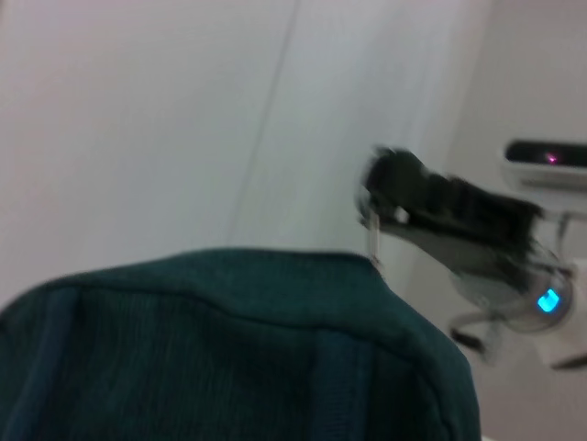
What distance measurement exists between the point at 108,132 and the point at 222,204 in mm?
207

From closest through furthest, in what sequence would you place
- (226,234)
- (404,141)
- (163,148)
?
(163,148) < (226,234) < (404,141)

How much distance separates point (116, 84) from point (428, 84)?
873 mm

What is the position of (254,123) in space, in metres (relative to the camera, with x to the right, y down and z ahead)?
(-0.040, -0.119, 0.671)

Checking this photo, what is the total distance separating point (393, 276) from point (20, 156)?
1.097 meters

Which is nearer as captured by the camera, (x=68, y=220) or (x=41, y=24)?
(x=41, y=24)

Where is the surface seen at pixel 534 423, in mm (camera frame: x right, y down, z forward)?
(570, 463, 1304)

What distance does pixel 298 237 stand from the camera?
34.43 inches

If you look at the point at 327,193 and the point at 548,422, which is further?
the point at 548,422

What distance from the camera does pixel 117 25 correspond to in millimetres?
453

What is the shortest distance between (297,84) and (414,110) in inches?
20.12

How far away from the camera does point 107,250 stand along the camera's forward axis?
52.1 centimetres

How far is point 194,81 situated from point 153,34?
74mm

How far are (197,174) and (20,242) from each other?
0.211 meters

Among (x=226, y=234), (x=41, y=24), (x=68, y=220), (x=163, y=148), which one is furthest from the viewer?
(x=226, y=234)

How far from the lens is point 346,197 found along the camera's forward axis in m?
0.996

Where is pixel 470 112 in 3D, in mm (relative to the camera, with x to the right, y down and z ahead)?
(443, -267, 1360)

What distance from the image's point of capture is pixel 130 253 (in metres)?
0.550

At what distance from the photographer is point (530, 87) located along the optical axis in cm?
129.6

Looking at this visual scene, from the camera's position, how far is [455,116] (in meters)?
1.399

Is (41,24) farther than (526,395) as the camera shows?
No

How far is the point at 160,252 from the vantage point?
590mm

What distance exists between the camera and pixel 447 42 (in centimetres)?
122.2
